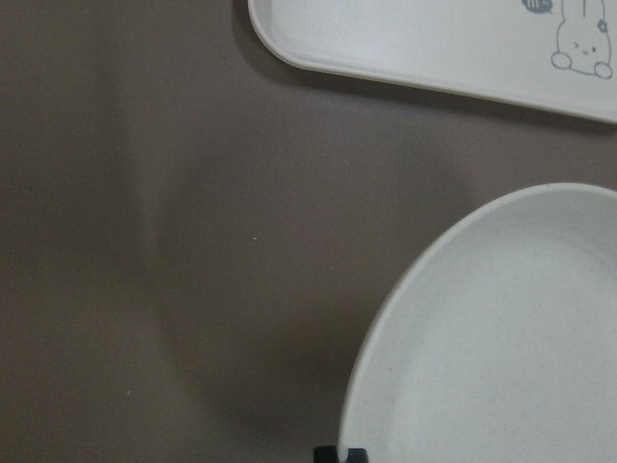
Based on this photo, what's the distance between the surface at 504,227 and the surface at 194,340? approx. 167 millimetres
Estimate the camera's range to the surface at 388,81. approx. 283 millimetres
Estimate how far from the lens the surface at 247,245 is. approx. 254 millimetres
what is distance of the surface at 504,227 to the camera approx. 184 millimetres
What's the depth to the surface at 34,449? approx. 219 millimetres
For this photo, is the surface at 26,28 or the surface at 485,26 closer to the camera? the surface at 26,28
What's the z-distance of the surface at 194,340 from the camera? approx. 245 millimetres
What's the distance between the surface at 485,26 and the surface at 388,81? approx. 87 millimetres
